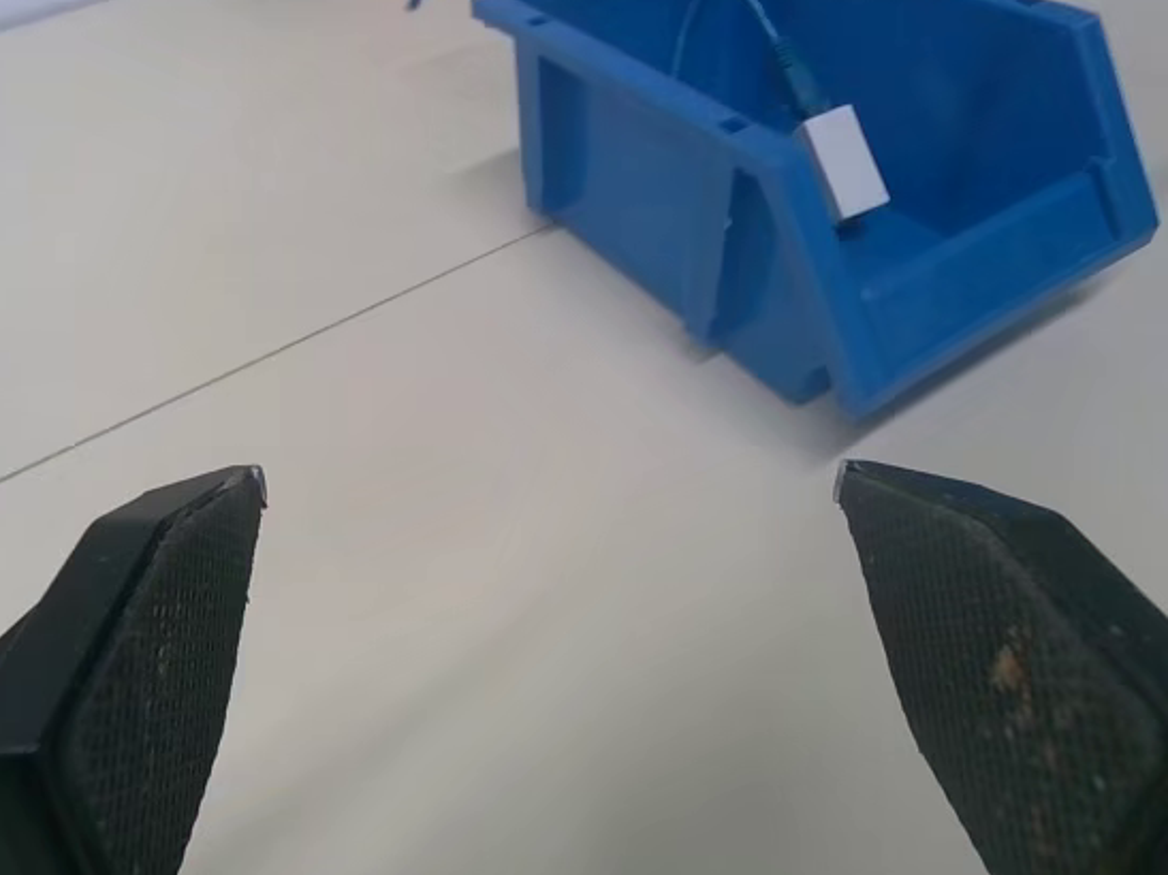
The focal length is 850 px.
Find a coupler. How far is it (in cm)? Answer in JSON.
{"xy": [846, 161], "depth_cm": 28.2}
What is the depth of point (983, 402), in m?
0.24
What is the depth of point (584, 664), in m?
0.19
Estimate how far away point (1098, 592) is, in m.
0.07
